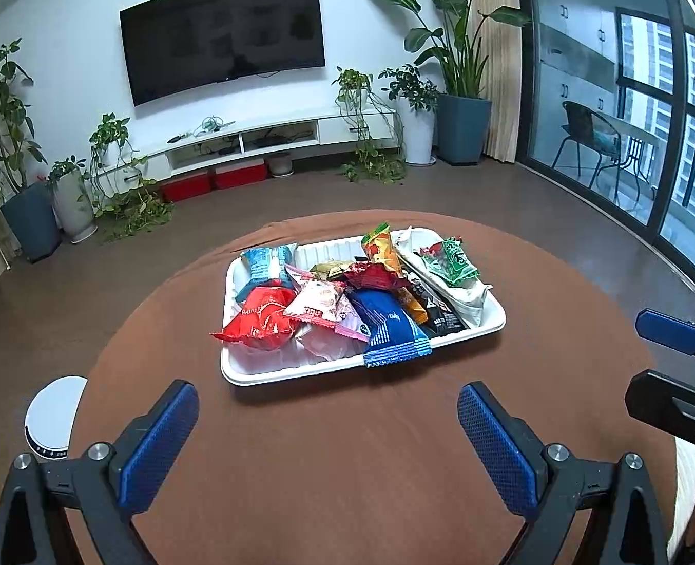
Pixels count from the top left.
From the camera's point of view, is the surface at [407, 174] or the surface at [235, 71] farther away? Reply in plain English. -> Looks like the surface at [407, 174].
Let me know the depth of the surface at [348, 333]. Answer in cm. Reply in plain English. -> About 33 cm from the camera.
I'd like to know the distance between the surface at [493, 177] and the surface at [157, 214]. Answer in cm. Reply in plain English. -> Close to 299 cm.
Distance of the surface at [501, 154] from the lens in cm? Reply in plain English. -> Roughly 318 cm from the viewpoint.
Could you work out the distance between the surface at [348, 333] and the surface at [87, 287] in cm? Reply in plain English. -> Roughly 192 cm in a straight line.
Of the two, the surface at [157, 214] and the surface at [87, 287], which is closest to the camera? Reply in plain English. -> The surface at [87, 287] is closer to the camera.
Compute the depth of the surface at [493, 177] in camera coordinates. Answer in cm. Reply in plain English. -> Roughly 277 cm.
